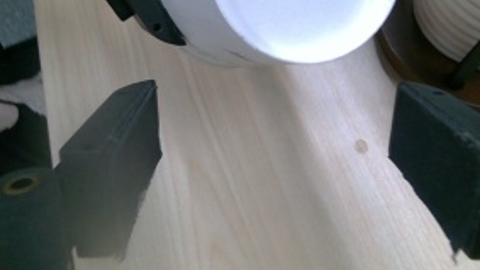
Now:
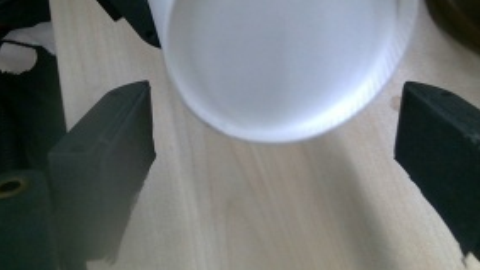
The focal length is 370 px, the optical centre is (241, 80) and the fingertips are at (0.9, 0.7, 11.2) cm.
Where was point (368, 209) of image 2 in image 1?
[341, 244]
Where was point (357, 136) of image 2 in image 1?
[327, 177]
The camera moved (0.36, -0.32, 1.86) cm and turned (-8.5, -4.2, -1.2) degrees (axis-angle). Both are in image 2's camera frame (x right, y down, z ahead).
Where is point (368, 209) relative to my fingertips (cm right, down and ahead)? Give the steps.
In image 1: (341, 244)
Lens distortion: small
With the camera's turn undone = (341, 244) rotated by (8.5, 4.2, 1.2) degrees = (362, 187)
Shift in y = 187 − 209 = -22 px
Pixels from centre = 187 − 80 = 107 px
Depth = (focal length × move down − pixels from centre × move ahead) ÷ shift = (370 × (-0.32) − 107 × 1.86) ÷ (-22) = (-118.4 − 199.02) ÷ (-22) = -317.42 ÷ (-22) = 14.4 cm
Right of the camera = (x − centre x) × depth ÷ focal length = (368 − 241) × 14.4 ÷ 370 = 4.9 cm
Down from the camera = (y − centre y) × depth ÷ focal length = (209 − 80) × 14.4 ÷ 370 = 5.0 cm
From the fingertips = (right, down, depth) − fingertips = (4.9, 5.0, 14.4) − (0.9, 0.7, 11.2) = (4.0, 4.3, 3.2) cm
If I closed now, would that point be between the fingertips? no
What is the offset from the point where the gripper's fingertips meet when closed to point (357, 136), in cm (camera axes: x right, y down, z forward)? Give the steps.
In image 1: (327, 177)
Lens distortion: small
With the camera's turn undone = (327, 177) rotated by (8.5, 4.2, 1.2) degrees = (352, 123)
Shift in y = 123 − 136 = -13 px
Pixels from centre = 123 − 80 = 43 px
Depth = (focal length × move down − pixels from centre × move ahead) ÷ shift = (370 × (-0.32) − 43 × 1.86) ÷ (-13) = (-118.4 − 79.98) ÷ (-13) = -198.38 ÷ (-13) = 15.3 cm
Right of the camera = (x − centre x) × depth ÷ focal length = (357 − 241) × 15.3 ÷ 370 = 4.8 cm
Down from the camera = (y − centre y) × depth ÷ focal length = (136 − 80) × 15.3 ÷ 370 = 2.3 cm
From the fingertips = (right, down, depth) − fingertips = (4.8, 2.3, 15.3) − (0.9, 0.7, 11.2) = (3.9, 1.6, 4.1) cm
If I closed now, would that point be between the fingertips? no
